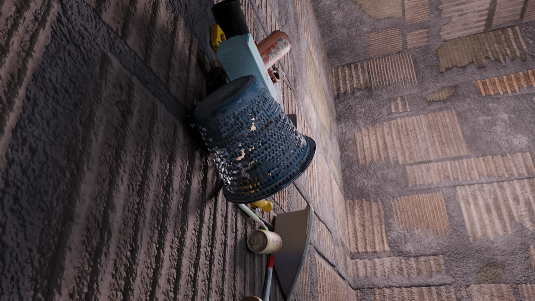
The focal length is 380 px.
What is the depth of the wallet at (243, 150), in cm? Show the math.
Edges: (251, 122), (241, 160)
Real span ~ 9.7 cm
Span in the image = sqrt((251 - 241)**2 + (160 - 122)**2) = 39 px
Depth = focal length * real span / span in the image = 380 * 9.7 / 39 = 94.5 cm
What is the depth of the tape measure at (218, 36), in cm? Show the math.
Edges: (216, 24), (216, 52)
Real span ~ 6.8 cm
Span in the image = 52 - 24 = 28 px
Depth = focal length * real span / span in the image = 380 * 6.8 / 28 = 92.3 cm
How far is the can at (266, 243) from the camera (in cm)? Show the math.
Edges: (246, 241), (281, 241)
Real span ~ 9.0 cm
Span in the image = 281 - 246 = 35 px
Depth = focal length * real span / span in the image = 380 * 9.0 / 35 = 97.7 cm
